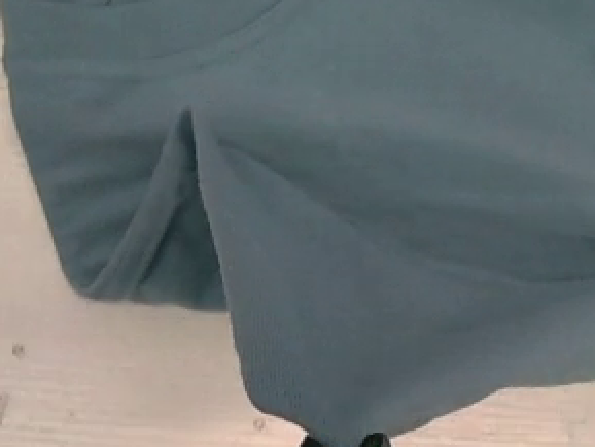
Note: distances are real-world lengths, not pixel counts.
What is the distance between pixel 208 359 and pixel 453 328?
0.313 ft

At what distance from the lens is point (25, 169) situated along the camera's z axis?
307 millimetres

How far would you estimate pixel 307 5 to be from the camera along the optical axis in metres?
0.317

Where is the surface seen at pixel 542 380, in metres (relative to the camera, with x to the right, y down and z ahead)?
(0.102, 0.065, 0.321)

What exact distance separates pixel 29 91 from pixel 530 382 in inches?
8.70

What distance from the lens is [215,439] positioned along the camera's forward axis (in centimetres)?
31.1

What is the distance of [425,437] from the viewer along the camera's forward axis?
12.65 inches

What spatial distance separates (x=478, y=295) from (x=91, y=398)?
155 millimetres

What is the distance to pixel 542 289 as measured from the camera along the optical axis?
326 millimetres

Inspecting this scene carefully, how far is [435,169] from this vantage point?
321 millimetres

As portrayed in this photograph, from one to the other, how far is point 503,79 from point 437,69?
2.8 centimetres

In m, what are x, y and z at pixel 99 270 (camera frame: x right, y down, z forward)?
(-0.072, 0.018, 0.306)

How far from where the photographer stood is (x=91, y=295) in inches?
12.05

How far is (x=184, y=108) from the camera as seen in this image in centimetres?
31.1

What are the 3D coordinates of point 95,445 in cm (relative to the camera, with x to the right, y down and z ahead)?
(-7.6, 8.4, 30.7)

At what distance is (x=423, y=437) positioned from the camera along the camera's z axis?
1.055 feet

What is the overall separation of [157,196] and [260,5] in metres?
0.082

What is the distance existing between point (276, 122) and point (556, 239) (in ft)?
0.407
